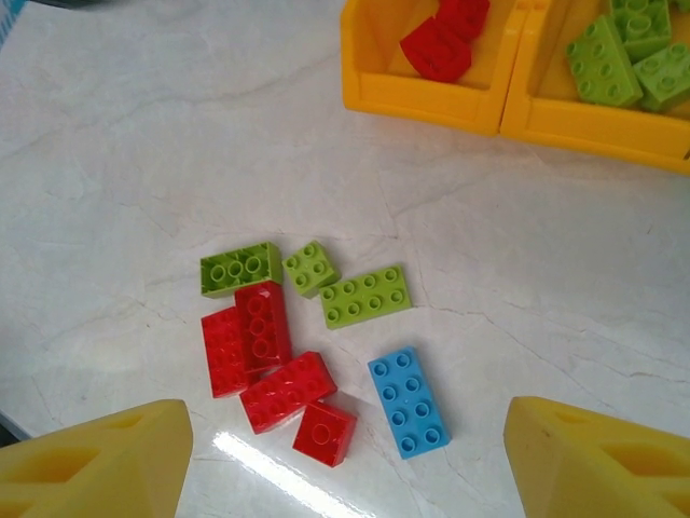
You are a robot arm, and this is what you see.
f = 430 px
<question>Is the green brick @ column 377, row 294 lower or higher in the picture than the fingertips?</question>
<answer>Higher.</answer>
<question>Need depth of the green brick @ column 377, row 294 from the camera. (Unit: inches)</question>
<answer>11.9 in.</answer>
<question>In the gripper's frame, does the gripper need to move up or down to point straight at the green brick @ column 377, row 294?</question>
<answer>Down.</answer>
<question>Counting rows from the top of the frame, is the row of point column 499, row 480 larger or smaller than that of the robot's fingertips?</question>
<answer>Larger.</answer>
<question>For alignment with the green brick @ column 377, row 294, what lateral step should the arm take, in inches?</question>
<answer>1.0 in to the right.</answer>
